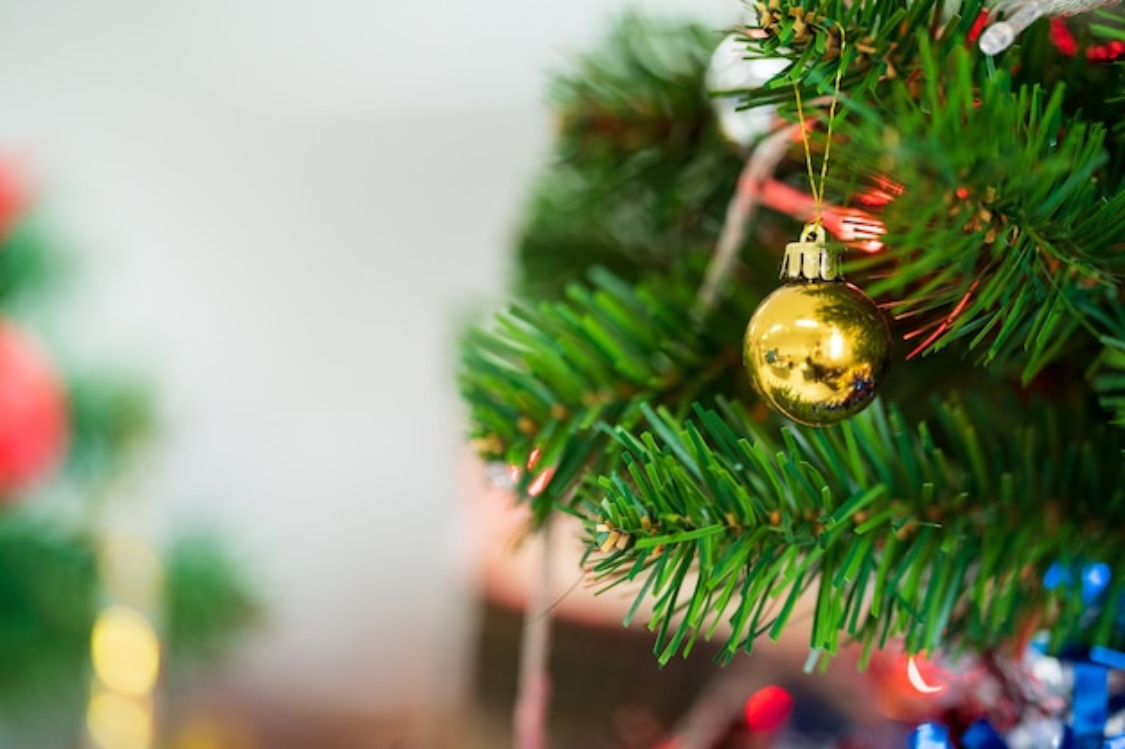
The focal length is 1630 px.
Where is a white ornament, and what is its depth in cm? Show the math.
Pixel: (735, 87)
Edge pixels: (737, 35), (746, 146)
Span in the image = √((746 − 737)² + (146 − 35)²) = 111 px
Physical span ≈ 2.8 cm
Distance = focal length × physical span ÷ span in the image = 1630 × 2.8 ÷ 111 = 41.1 cm
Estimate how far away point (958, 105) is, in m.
0.286
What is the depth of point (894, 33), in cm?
32.3
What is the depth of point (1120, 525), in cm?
35.8
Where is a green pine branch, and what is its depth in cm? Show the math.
Pixel: (588, 374)
Edge pixels: (469, 431), (753, 299)
Span in the image = √((753 − 469)² + (431 − 299)²) = 313 px
Physical span ≈ 7.5 cm
Distance = focal length × physical span ÷ span in the image = 1630 × 7.5 ÷ 313 = 39.1 cm
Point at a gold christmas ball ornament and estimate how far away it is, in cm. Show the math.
Pixel: (816, 338)
Edge pixels: (809, 225), (822, 424)
Span in the image = √((822 − 809)² + (424 − 225)²) = 199 px
Physical span ≈ 4.0 cm
Distance = focal length × physical span ÷ span in the image = 1630 × 4.0 ÷ 199 = 32.8 cm
